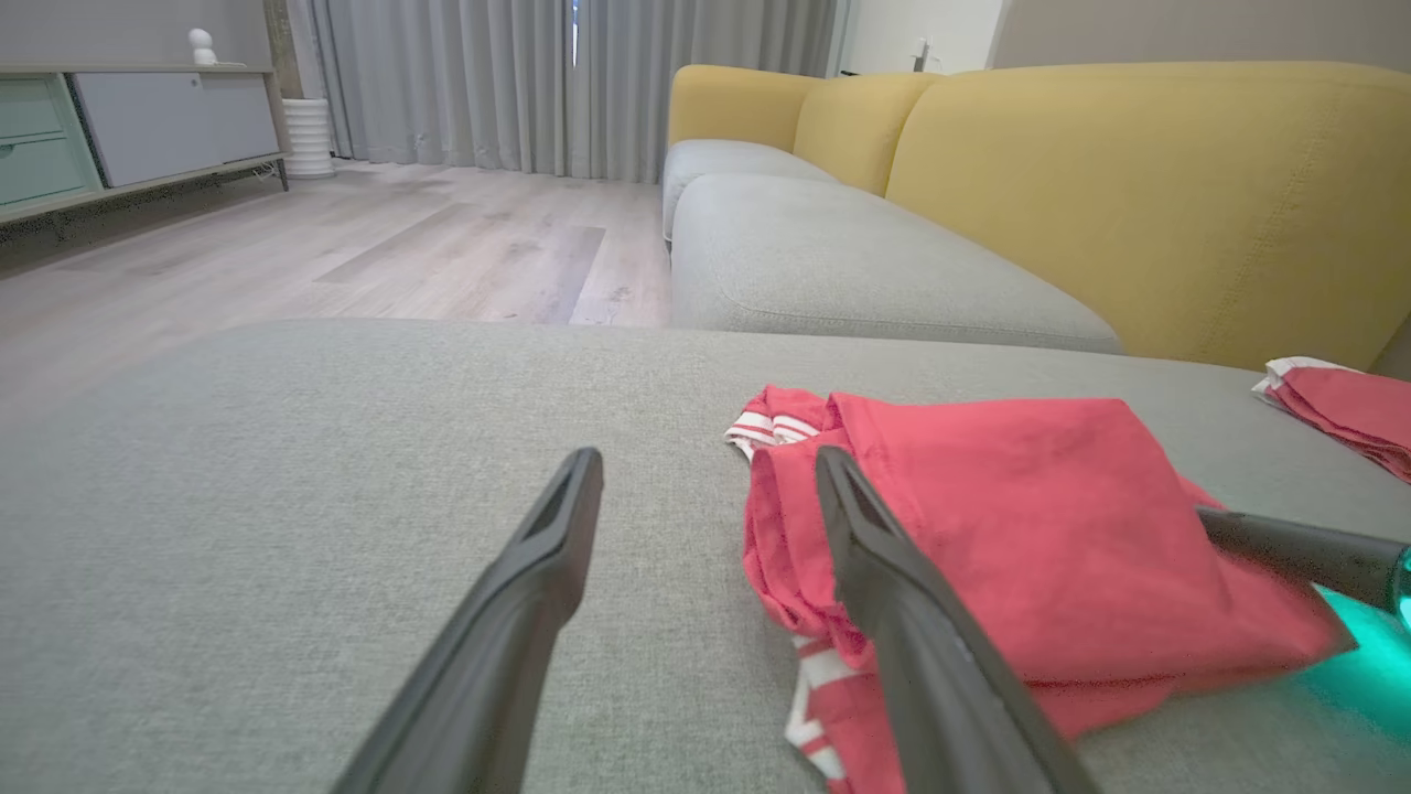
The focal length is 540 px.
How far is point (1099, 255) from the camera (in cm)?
76.8
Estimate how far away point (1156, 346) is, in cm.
67.8
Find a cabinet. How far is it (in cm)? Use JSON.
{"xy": [122, 122], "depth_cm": 150.5}
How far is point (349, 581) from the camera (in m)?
0.188
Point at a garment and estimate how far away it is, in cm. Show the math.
Location: (1025, 530)
Opposite edges: (980, 402), (1082, 732)
Span in the image = sqrt((1082 - 980)**2 + (732 - 402)**2) = 345 px
True span ~ 11.6 cm
Depth = focal length * true span / span in the image = 540 * 11.6 / 345 = 18.2 cm
